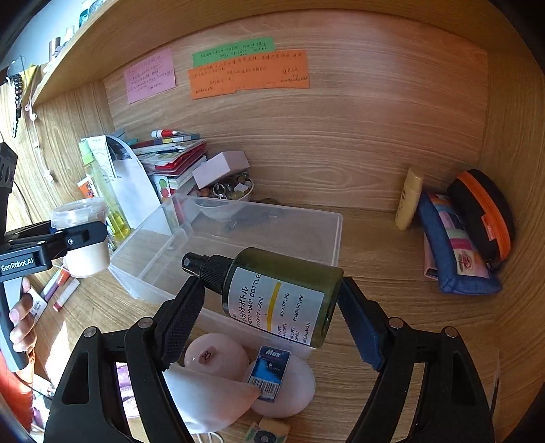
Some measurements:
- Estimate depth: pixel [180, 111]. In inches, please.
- roughly 13.2 in
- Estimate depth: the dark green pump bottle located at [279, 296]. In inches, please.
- roughly 3.3 in
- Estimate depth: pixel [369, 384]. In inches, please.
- roughly 5.8 in
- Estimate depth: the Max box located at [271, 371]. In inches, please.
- roughly 5.7 in
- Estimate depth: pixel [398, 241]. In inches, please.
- roughly 11.5 in
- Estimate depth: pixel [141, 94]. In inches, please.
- roughly 12.5 in
